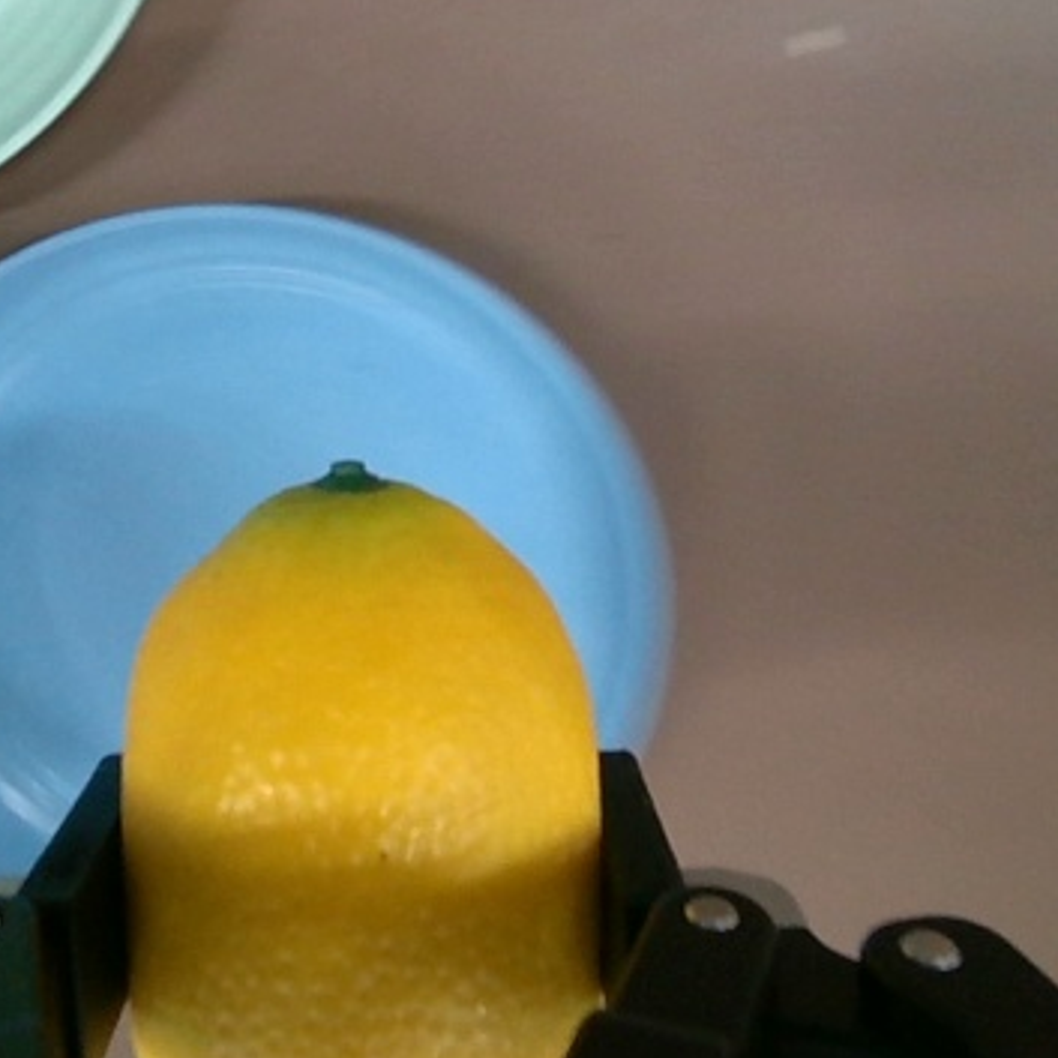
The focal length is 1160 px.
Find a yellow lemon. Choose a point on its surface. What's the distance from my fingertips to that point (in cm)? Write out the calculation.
Where the fingertips would meet: pixel (368, 801), depth: about 16.4 cm
Yellow lemon: pixel (355, 762), depth: about 12.0 cm
Forward = object depth - fingertip depth = 12.0 - 16.4 = -4.4 cm
Right of the fingertips: about 0.1 cm
Down from the fingertips: about -2.0 cm
Total distance = sqrt(forward^2 + right^2 + down^2) = sqrt((-4.4)^2 + 0.1^2 + (-2.0)^2) = 4.8 cm
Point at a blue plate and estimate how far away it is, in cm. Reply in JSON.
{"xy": [46, 526], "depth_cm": 28.0}
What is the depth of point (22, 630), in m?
0.285
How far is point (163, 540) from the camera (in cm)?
28.2
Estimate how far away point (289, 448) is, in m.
0.276
